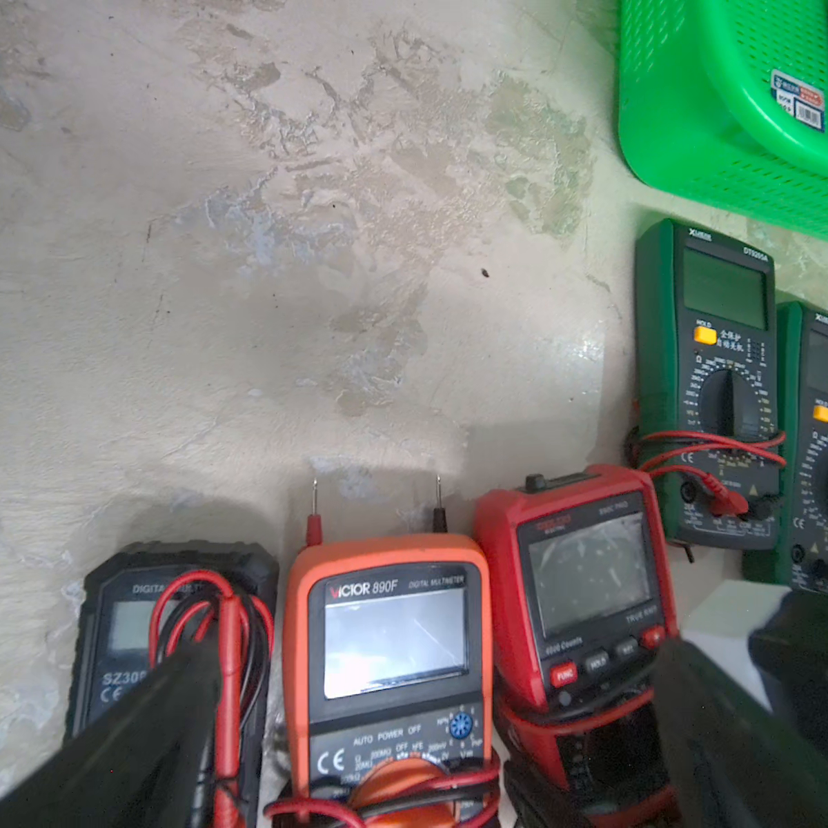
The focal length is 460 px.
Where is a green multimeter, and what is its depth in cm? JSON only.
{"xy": [706, 349], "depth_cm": 25.2}
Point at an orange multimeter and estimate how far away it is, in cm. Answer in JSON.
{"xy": [389, 616], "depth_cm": 17.5}
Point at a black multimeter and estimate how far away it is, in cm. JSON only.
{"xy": [123, 588], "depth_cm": 16.4}
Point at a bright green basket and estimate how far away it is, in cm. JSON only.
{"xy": [716, 145], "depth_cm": 22.8}
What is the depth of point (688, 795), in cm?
8.4
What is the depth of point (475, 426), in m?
0.238
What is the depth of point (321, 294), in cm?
22.1
